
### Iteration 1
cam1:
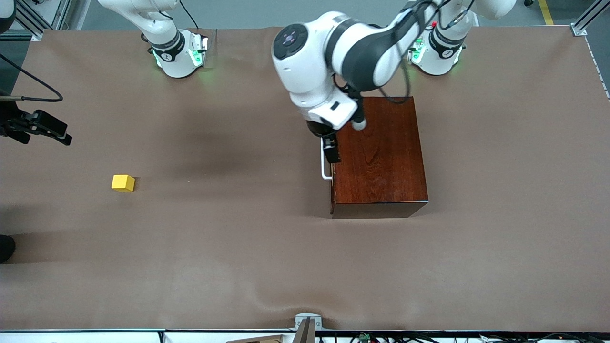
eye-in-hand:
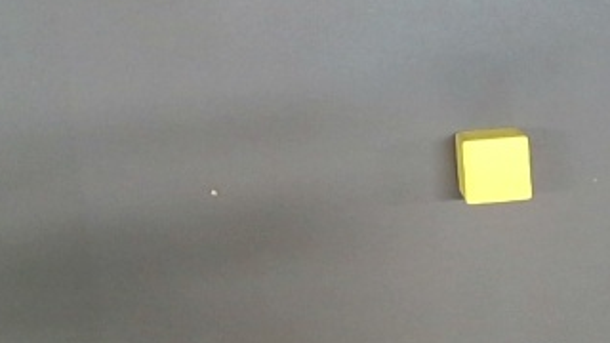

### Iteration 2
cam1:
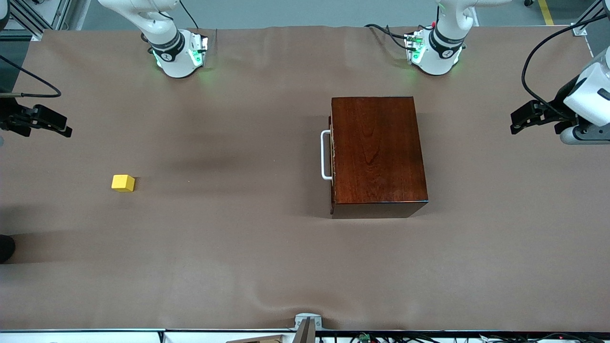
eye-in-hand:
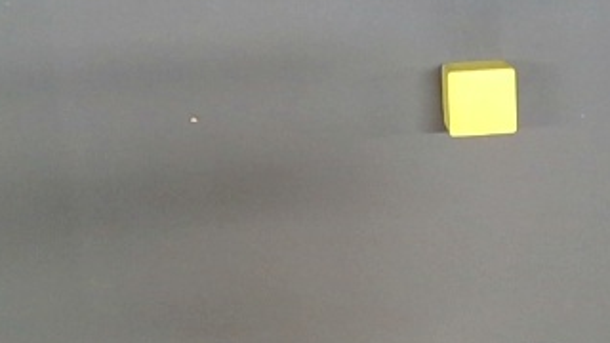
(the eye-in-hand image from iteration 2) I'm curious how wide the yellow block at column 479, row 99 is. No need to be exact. Approximately 0.06 metres.
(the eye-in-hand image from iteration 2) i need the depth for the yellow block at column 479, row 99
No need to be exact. Maybe 0.54 metres.
